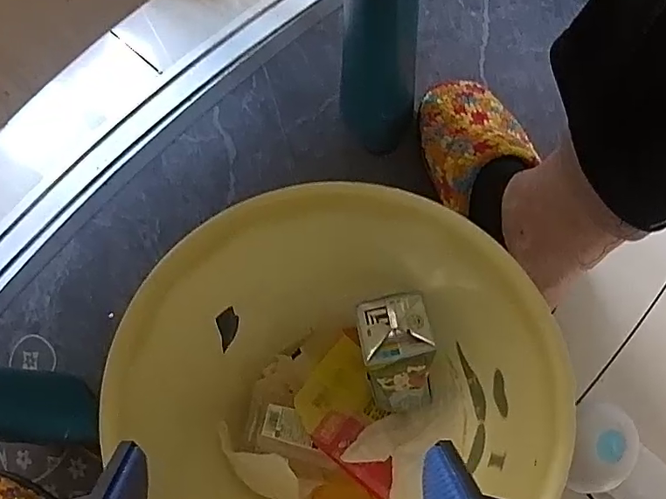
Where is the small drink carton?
In the yellow bin.

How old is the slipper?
The photo can't show how old the slipper is.

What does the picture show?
A view from above of a yellow bin with some trash in it, on a grey floor beside a person's foot in a colourful slipper.

Would you mind estimating how wide the small carton seen at <395, 354> is (centimetres)? Tell me briefly.
Maybe 4.6 cm.

